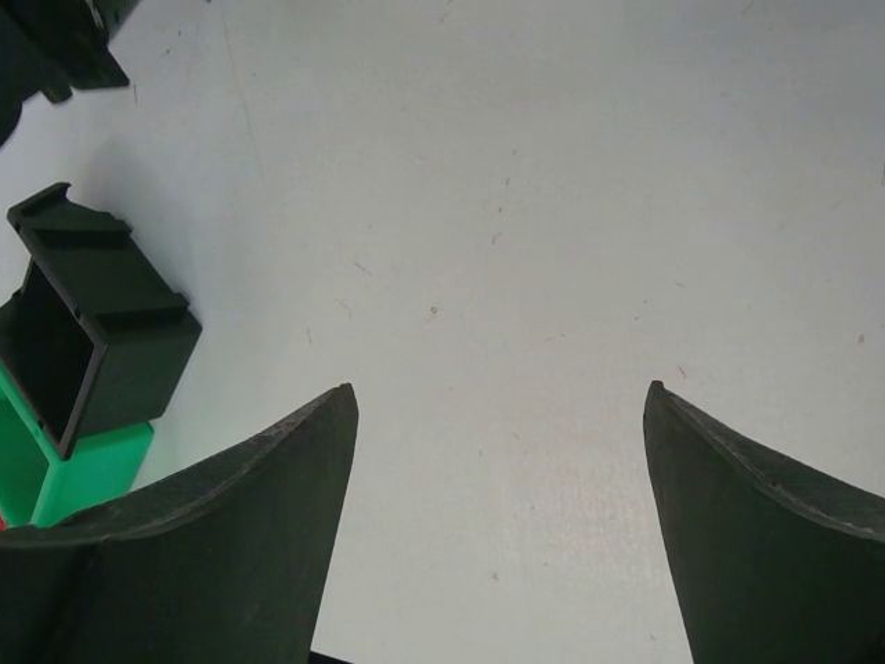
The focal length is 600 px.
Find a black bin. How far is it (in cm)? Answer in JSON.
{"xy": [94, 332], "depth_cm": 38.4}
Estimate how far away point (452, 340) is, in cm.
34.7
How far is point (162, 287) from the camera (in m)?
0.462
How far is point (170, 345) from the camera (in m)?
0.436
